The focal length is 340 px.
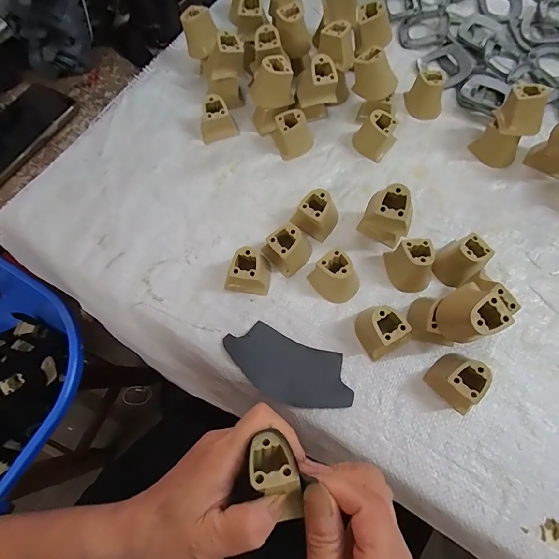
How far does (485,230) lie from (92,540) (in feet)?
1.387

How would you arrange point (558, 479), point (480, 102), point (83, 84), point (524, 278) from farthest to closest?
point (83, 84) > point (480, 102) > point (524, 278) > point (558, 479)

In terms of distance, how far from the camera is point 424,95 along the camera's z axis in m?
0.411

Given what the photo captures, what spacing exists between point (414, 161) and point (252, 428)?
0.343 meters

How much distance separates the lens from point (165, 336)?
1.119 ft

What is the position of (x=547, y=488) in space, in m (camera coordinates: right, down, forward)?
(0.217, 0.169, 0.277)

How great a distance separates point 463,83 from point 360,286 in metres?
0.302

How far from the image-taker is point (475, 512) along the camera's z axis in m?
0.275

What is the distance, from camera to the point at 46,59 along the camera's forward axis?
43.5 centimetres

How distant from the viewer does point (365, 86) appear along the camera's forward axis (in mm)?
392

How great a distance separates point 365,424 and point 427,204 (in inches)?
9.47

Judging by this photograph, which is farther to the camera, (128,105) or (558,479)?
(128,105)

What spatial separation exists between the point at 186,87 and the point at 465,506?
544 millimetres

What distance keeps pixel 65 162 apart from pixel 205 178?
0.570ft

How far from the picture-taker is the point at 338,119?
0.429 m

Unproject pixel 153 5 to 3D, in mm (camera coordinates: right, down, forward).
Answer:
(-163, -355, 443)

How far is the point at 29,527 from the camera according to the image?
0.229 m

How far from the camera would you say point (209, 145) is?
16.51 inches

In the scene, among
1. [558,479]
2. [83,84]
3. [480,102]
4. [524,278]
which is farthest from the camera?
[83,84]

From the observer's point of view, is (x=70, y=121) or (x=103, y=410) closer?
(x=70, y=121)

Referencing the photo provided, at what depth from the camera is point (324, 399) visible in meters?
0.309

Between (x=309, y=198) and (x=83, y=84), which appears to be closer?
(x=309, y=198)

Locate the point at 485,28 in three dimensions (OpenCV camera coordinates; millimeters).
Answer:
(278, -339, 462)
